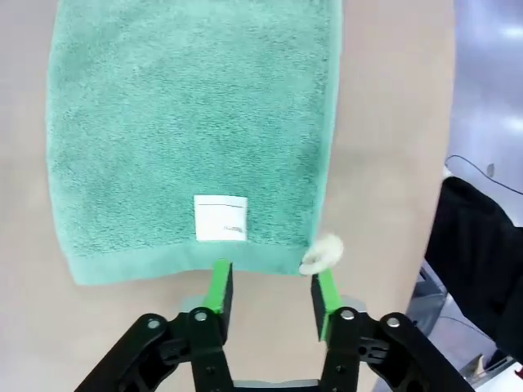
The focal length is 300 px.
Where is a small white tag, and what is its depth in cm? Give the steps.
Location: (221, 216)
Edge pixels: (195, 218), (246, 218)
Span in pixels = 246 - 195 = 51 px
Actual span: about 3.2 cm
Distance from the camera = focal length * actual span / span in pixels = 300 * 3.2 / 51 = 18.8 cm
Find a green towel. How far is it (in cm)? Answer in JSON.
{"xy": [181, 100], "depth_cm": 16.1}
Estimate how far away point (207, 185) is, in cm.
17.8
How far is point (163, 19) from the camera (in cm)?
14.4
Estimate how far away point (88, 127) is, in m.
0.15
